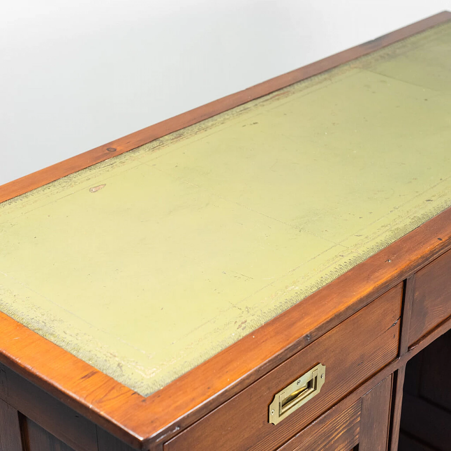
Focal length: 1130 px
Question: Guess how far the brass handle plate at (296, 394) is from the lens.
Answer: 1.24 m

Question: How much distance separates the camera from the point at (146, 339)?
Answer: 1.15 m

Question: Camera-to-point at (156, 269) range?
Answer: 1.27 m

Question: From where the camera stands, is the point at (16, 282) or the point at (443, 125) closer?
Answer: the point at (16, 282)

